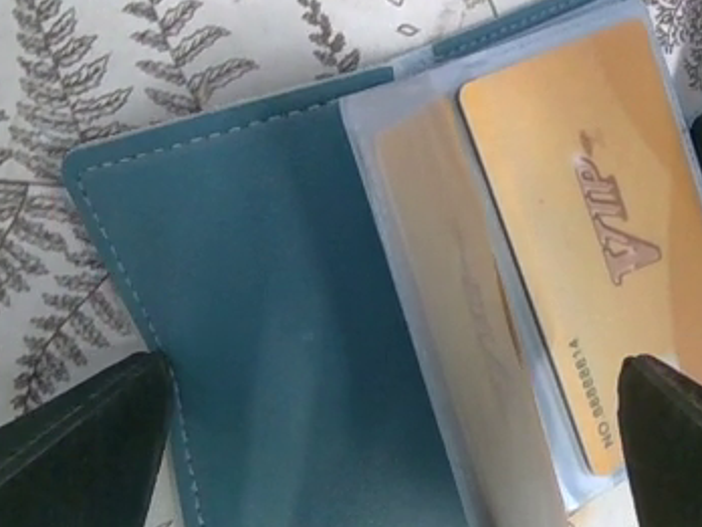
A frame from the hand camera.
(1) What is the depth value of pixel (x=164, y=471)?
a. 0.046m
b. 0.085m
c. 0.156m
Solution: c
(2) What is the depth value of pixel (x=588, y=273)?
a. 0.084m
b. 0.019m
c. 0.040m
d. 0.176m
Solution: d
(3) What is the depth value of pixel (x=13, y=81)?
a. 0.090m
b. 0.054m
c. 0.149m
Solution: c
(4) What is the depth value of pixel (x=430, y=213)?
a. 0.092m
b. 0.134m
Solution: b
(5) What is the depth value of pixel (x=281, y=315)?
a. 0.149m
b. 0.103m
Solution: a
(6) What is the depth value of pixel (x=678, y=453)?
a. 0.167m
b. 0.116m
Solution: b
